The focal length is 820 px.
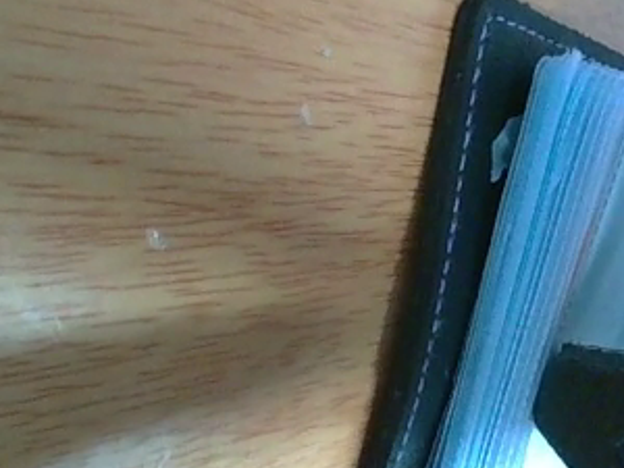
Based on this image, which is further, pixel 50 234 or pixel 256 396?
pixel 256 396

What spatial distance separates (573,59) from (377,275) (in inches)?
1.63

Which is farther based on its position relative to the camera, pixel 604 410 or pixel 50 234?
pixel 604 410

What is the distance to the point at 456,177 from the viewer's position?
0.113m

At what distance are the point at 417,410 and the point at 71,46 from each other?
0.072 m

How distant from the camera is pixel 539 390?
127mm

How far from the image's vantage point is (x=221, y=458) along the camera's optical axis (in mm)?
100

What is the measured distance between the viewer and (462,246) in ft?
0.383

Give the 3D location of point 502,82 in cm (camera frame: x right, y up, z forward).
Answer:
(2.7, 2.1, 11.5)

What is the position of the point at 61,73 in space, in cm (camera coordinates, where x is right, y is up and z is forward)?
(-2.2, 1.4, 7.4)

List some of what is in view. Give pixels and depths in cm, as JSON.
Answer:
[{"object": "sleeves", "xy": [579, 265], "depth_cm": 12.7}]

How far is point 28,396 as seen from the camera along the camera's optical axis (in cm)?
7.9

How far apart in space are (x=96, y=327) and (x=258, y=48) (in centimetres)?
3.3

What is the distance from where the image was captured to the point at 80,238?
79mm

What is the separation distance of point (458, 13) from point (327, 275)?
3.8 cm

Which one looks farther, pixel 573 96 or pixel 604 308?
pixel 604 308

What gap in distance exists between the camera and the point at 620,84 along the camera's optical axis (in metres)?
0.121

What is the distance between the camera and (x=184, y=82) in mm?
83
